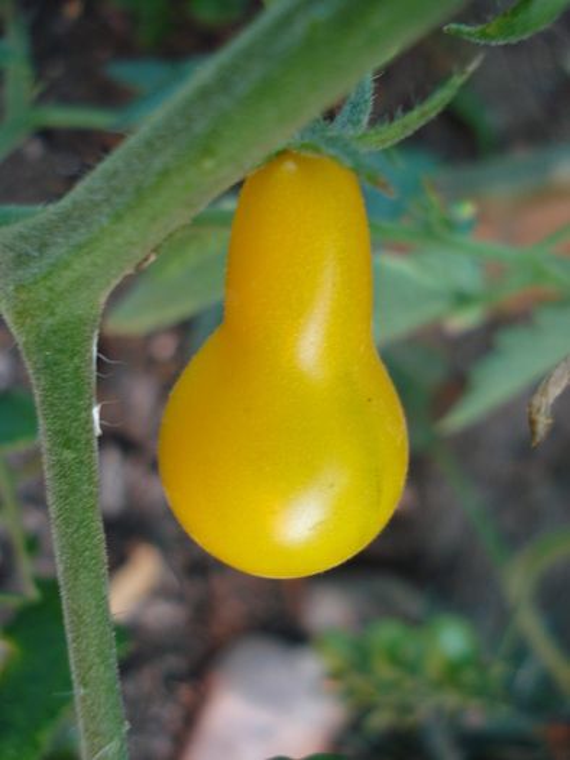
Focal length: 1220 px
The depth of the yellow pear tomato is 13 centimeters.
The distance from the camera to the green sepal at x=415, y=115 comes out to 12 centimeters.
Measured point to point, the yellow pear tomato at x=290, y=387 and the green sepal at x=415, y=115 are 3 centimeters apart.
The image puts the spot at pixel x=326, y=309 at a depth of 13 centimeters.
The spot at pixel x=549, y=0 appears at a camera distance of 13 centimeters.
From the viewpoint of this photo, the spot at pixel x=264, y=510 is 13 centimeters away.
